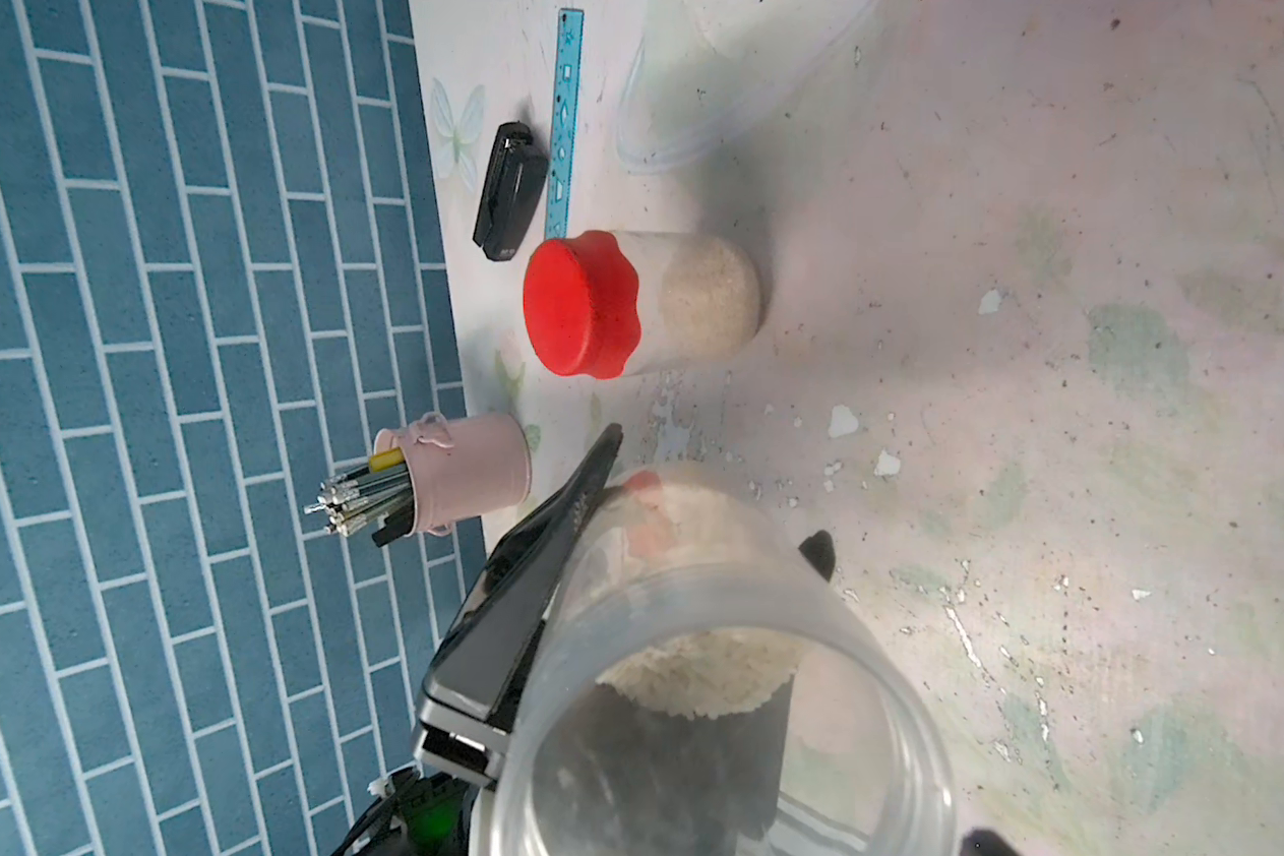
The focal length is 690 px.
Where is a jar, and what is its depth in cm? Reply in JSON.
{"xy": [637, 301], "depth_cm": 35.1}
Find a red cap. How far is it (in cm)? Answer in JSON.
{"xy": [584, 326], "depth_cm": 34.4}
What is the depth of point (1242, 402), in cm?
26.1
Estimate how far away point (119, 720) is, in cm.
62.3
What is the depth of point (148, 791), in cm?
64.4
